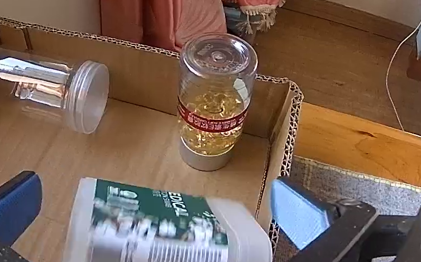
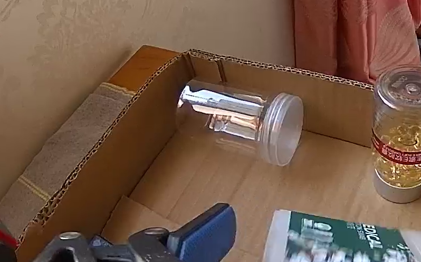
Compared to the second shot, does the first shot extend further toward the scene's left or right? Right
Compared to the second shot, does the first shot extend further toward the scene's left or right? Right
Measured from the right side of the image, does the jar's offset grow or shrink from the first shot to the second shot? Shrink
